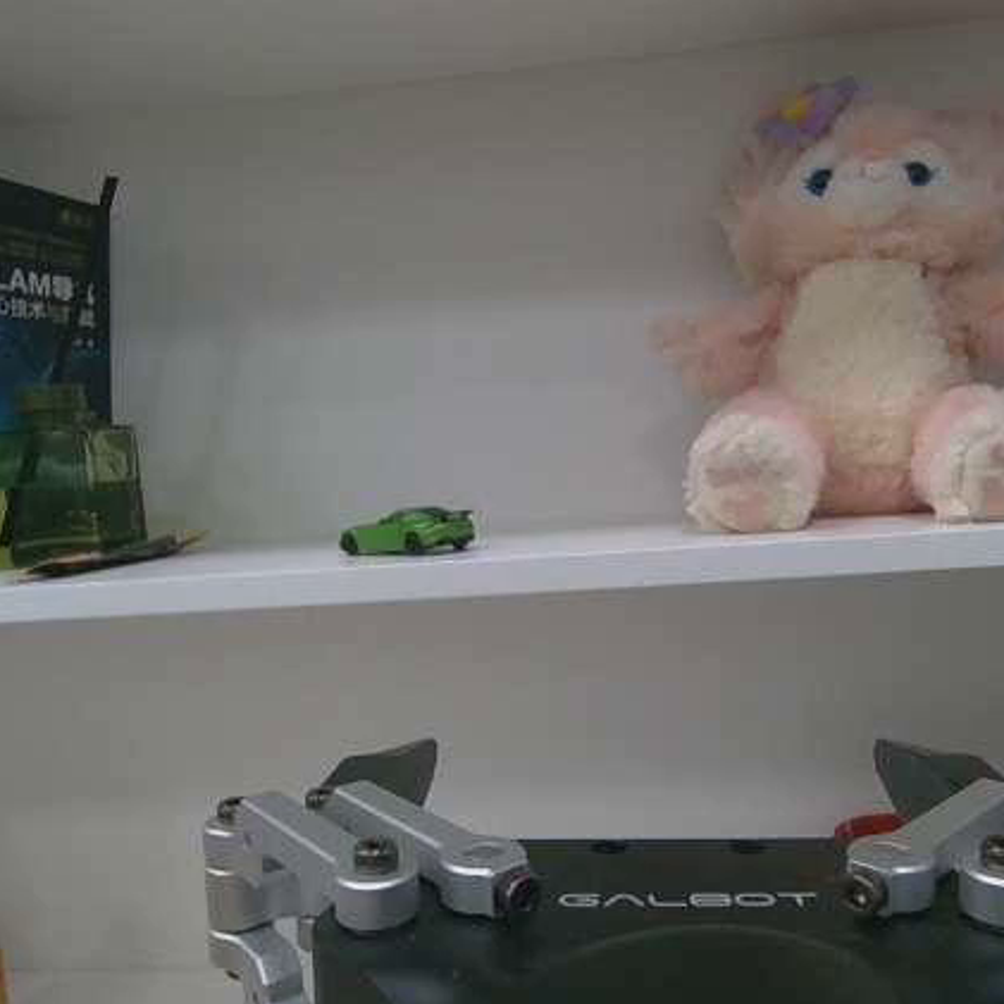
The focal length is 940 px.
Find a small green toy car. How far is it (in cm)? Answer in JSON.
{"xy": [423, 528], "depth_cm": 49.3}
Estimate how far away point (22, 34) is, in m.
0.564
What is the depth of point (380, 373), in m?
0.696
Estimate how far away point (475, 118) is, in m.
0.668
